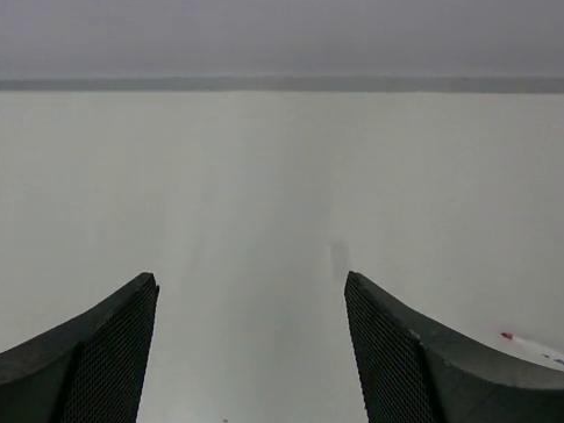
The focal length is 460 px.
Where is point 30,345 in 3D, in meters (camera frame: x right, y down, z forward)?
(-0.051, 0.027, 0.087)

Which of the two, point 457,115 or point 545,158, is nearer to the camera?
point 545,158

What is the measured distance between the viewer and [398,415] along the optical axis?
97mm

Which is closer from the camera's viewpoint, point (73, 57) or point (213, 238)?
point (213, 238)

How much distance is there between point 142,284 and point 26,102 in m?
0.554

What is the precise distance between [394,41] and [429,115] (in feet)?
0.287

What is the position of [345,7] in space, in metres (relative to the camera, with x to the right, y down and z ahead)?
(0.063, -0.204, 0.463)

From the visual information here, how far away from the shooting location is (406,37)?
48.8cm

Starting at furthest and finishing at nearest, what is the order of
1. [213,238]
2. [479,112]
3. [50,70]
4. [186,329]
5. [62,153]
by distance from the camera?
[50,70] → [62,153] → [479,112] → [213,238] → [186,329]

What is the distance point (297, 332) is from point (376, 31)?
31.8 cm

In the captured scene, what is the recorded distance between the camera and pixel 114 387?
103 millimetres

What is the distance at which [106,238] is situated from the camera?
471 millimetres

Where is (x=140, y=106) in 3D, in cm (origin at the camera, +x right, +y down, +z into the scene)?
(-17.5, -12.9, 55.2)

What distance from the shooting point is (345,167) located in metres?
0.481

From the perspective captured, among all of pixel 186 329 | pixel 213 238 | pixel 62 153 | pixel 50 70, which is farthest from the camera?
pixel 50 70

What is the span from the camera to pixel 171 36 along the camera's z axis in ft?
1.694

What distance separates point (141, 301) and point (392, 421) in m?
0.073

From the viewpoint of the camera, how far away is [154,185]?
0.496 m

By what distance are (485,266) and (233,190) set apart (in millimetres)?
255

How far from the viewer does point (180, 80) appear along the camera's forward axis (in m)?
0.567

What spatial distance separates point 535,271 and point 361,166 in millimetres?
186

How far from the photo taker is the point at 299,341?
405 millimetres
